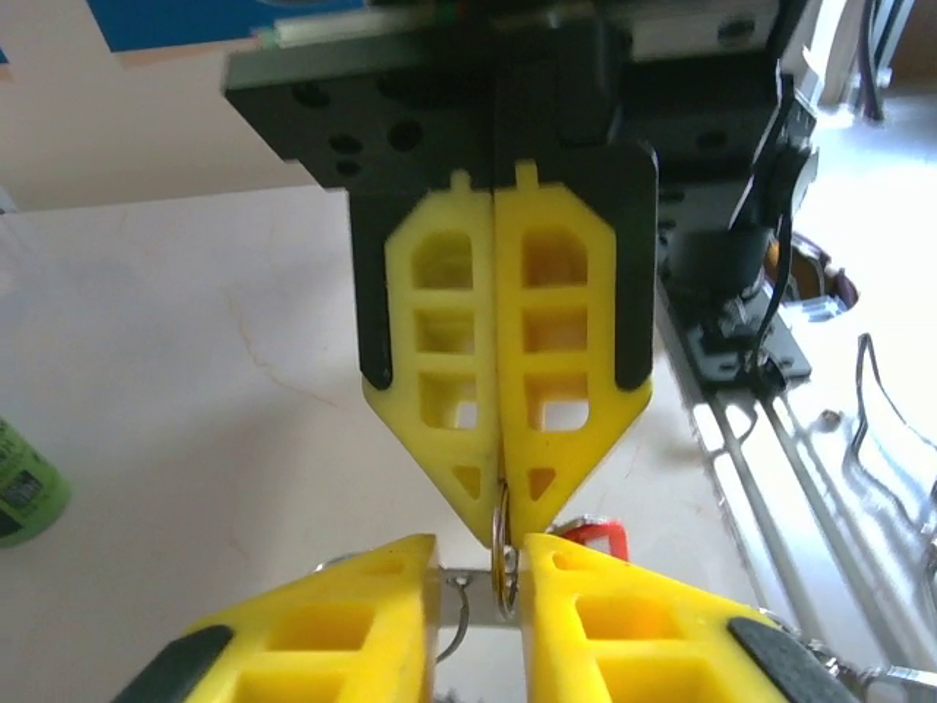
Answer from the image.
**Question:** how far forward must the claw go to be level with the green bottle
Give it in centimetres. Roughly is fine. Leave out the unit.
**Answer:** 18

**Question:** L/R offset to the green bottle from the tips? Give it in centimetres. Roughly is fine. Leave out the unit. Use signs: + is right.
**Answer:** -24

